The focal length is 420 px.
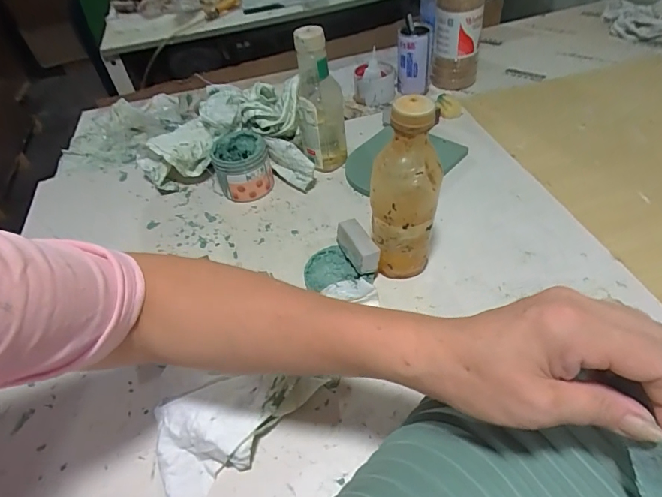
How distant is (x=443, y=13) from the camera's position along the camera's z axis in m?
0.760

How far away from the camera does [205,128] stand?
64.9 centimetres

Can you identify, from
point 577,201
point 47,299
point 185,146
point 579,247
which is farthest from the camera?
point 185,146

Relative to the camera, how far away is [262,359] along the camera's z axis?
0.907ft

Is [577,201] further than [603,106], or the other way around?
[603,106]

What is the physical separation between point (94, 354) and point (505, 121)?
68.6cm

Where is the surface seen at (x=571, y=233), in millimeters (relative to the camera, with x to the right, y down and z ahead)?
(295, -19, 514)

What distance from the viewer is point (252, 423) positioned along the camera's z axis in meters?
0.371

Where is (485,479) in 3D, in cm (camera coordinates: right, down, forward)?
(8.8, 13.2, 24.0)

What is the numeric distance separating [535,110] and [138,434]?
2.474 feet

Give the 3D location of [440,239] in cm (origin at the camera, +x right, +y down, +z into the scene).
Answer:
(14.4, -1.2, 55.0)

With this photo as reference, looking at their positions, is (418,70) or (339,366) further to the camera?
(418,70)

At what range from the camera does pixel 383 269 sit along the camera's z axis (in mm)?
506

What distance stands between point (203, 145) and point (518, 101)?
0.551 m

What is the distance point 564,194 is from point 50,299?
0.621 meters

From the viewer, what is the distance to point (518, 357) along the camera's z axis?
0.659 feet

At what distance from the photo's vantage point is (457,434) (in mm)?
265

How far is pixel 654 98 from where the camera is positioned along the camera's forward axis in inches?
28.72

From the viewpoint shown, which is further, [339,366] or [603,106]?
[603,106]

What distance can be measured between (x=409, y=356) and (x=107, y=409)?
1.150 feet

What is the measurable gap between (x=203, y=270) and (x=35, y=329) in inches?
4.00

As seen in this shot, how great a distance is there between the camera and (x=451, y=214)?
1.901 feet

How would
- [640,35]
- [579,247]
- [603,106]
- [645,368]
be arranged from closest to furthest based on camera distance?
[645,368] < [579,247] < [603,106] < [640,35]
